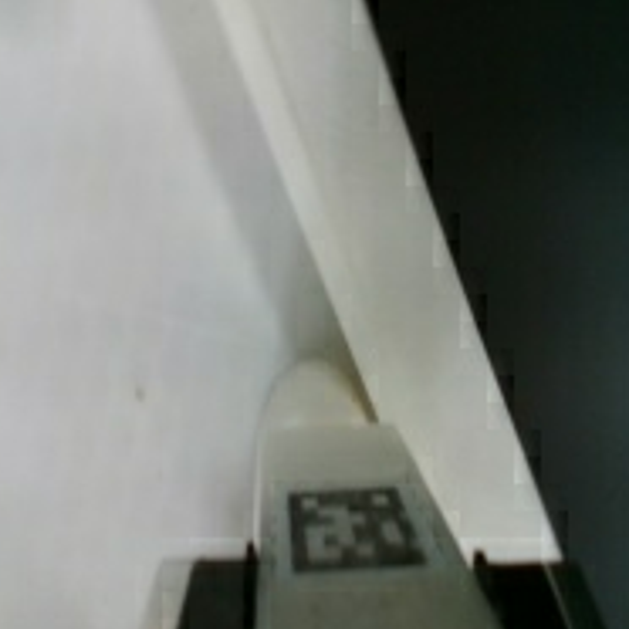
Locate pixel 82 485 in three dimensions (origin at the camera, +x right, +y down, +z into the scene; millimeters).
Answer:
(-63, 26, 148)

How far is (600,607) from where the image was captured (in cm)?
17.0

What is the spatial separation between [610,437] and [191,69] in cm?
13.9

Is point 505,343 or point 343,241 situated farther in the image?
point 505,343

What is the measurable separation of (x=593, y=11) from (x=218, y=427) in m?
0.125

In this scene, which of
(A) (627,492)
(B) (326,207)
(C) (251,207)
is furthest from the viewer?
(A) (627,492)

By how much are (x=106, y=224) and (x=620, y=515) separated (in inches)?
6.35

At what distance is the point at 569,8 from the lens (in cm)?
14.9

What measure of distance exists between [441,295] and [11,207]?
108mm

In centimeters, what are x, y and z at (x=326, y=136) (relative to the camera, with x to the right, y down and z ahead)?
(0.3, -2.2, 11.9)

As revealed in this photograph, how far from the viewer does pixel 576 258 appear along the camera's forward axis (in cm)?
15.7

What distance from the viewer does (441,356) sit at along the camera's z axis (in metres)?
0.127

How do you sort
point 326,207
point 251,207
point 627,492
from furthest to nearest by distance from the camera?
point 627,492, point 251,207, point 326,207

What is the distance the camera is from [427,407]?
0.128 m

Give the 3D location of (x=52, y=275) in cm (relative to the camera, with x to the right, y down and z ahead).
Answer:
(-6.8, -0.6, 14.1)

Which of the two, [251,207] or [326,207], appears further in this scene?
[251,207]

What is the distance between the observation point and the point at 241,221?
14.3 centimetres

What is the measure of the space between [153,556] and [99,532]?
0.049 ft

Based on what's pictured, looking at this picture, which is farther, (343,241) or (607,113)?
(607,113)

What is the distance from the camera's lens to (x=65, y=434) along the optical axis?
0.146 meters

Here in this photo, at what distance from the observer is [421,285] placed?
12.4 cm

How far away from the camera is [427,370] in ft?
0.417

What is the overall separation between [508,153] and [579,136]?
0.022 m
